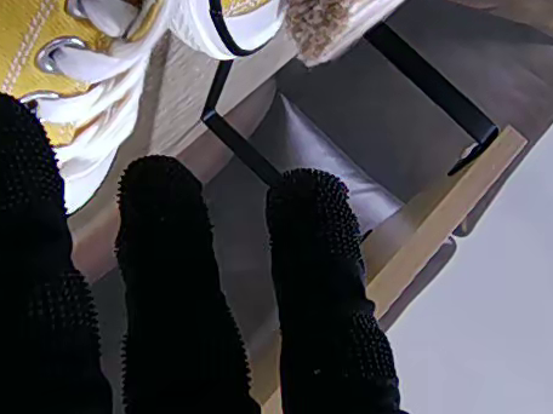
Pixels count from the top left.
Question: Say how far the spot at pixel (117, 141) is from the spot at pixel (440, 276). Give it in metres. Roughly is fine.
Answer: 0.40

Question: Say how far the spot at pixel (280, 147) is from the spot at pixel (104, 216). Give it in metres. Roughly is fine.
Answer: 0.17

Question: Say how far the spot at pixel (233, 142) is from the spot at pixel (528, 295). Give it in metres. Roughly is fine.
Answer: 0.26

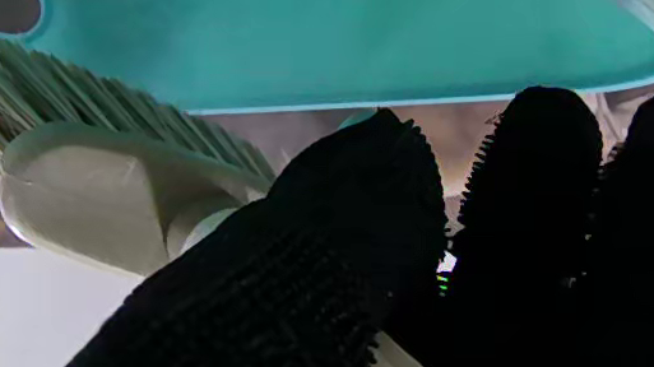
Question: Say how far the spot at pixel (547, 46) is from the spot at pixel (0, 284). Give it in metres. Roughly is fine.
Answer: 0.38

Question: Say how far the spot at pixel (481, 52) is from the spot at pixel (162, 68). Give it in metres. Roughly is fine.
Answer: 0.14

Question: Say how far the spot at pixel (321, 29) is from the spot at pixel (241, 17). Give it in metres. Roughly is fine.
Answer: 0.04

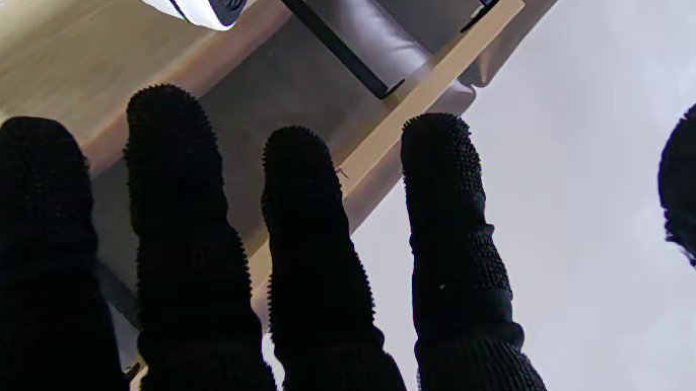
Question: Say how far the spot at pixel (589, 384) is from the spot at pixel (543, 296). Give it in metres. Roughly is fine.
Answer: 0.08

Question: Say how far the spot at pixel (494, 66) is from the spot at pixel (42, 18). Give it in metres. Roughly is fine.
Answer: 0.43

Question: Say how far the spot at pixel (258, 125) is from the spot at pixel (653, 345). Give it in metres. Roughly is fine.
Answer: 0.42

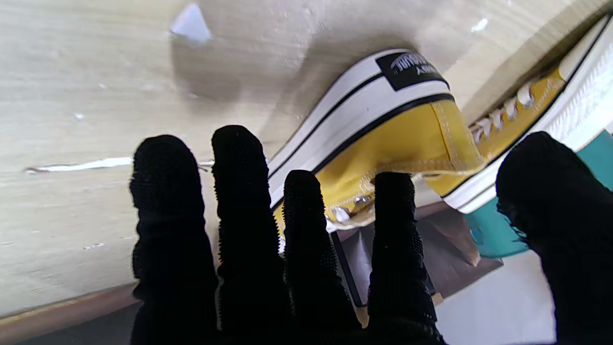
Question: Say how far the spot at pixel (400, 27) is from the spot at pixel (63, 311). Give it in metres. Roughly is fine.
Answer: 0.52

Question: Say how far the spot at pixel (131, 240) is from the spot at pixel (96, 135). Give it in metres. Roughly is fine.
Answer: 0.17

Question: Say how far the spot at pixel (483, 26) is from the spot at pixel (472, 24). Give it in metres. Roughly is fine.
Answer: 0.01

